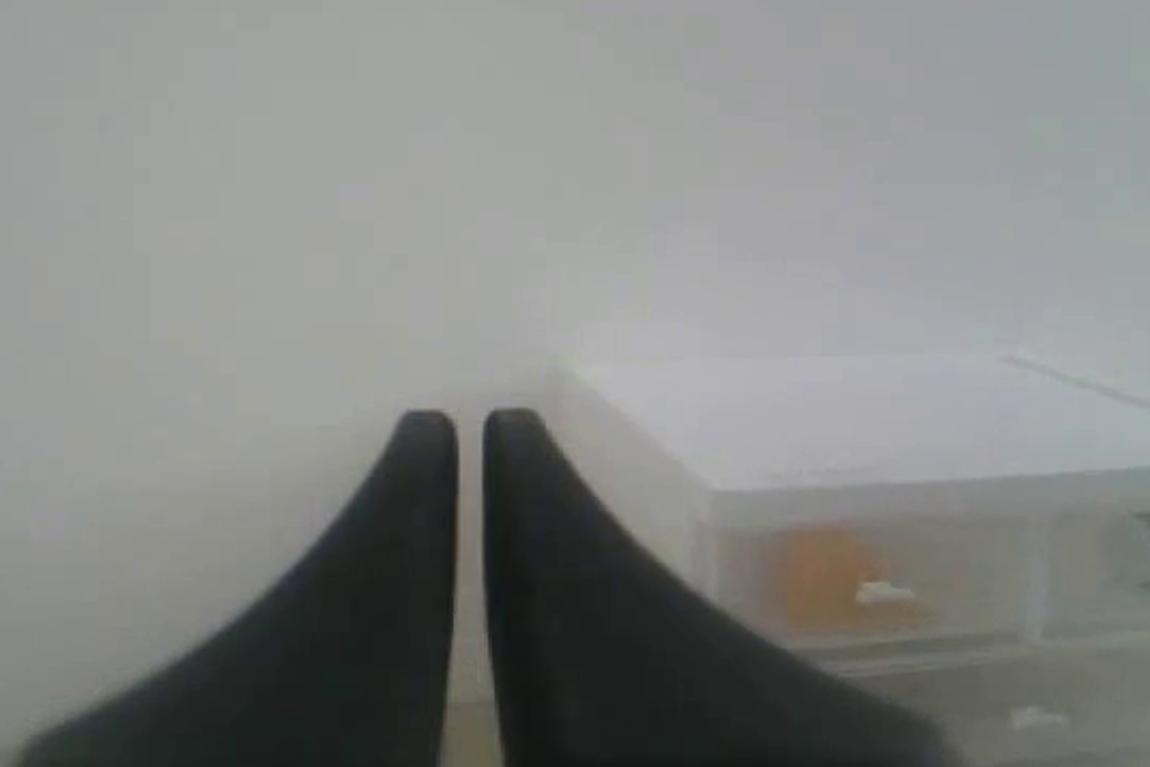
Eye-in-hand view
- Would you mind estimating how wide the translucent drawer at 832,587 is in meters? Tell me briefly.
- To fit around the translucent drawer at 832,587, the fingers should spread 0.062 m.
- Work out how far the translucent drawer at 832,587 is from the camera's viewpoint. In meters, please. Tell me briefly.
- The distance from the camera to the translucent drawer at 832,587 is 0.520 m.
